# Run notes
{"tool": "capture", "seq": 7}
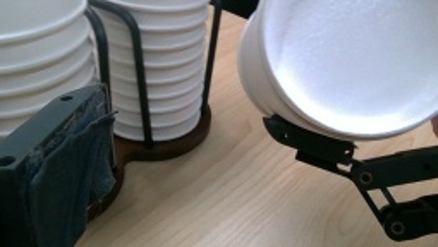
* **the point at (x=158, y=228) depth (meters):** 0.265
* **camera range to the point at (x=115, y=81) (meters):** 0.280
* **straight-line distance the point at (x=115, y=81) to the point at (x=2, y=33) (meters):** 0.111
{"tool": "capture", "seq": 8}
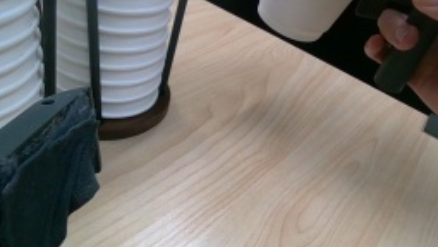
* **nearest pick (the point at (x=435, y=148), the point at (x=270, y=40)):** point at (x=435, y=148)
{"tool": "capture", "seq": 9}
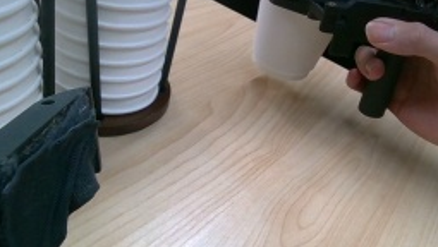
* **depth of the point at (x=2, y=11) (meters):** 0.169
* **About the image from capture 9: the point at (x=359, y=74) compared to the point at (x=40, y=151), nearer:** point at (x=40, y=151)
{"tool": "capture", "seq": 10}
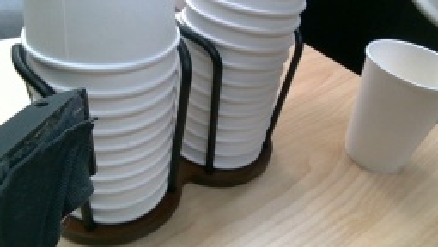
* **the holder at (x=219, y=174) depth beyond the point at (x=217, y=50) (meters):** 0.065
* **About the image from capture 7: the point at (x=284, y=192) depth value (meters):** 0.298
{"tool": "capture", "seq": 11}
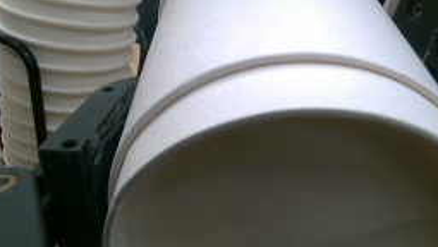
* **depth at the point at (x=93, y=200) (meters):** 0.077
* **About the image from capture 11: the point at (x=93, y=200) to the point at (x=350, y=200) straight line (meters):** 0.052
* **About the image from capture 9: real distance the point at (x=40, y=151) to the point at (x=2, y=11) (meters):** 0.132
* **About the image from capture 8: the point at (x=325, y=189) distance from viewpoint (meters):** 0.291
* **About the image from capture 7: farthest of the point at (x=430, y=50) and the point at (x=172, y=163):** point at (x=172, y=163)
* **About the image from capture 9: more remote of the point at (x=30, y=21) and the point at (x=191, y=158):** point at (x=191, y=158)
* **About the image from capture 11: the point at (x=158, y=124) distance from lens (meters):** 0.064
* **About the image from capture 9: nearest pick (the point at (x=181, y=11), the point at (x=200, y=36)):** point at (x=181, y=11)
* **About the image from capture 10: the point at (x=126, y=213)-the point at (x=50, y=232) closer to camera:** point at (x=50, y=232)
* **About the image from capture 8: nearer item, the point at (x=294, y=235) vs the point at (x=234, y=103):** point at (x=294, y=235)
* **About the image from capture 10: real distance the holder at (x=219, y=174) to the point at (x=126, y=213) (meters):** 0.087
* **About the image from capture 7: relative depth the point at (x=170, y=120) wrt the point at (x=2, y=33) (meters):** 0.134
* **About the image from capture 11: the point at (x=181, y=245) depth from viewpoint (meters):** 0.084
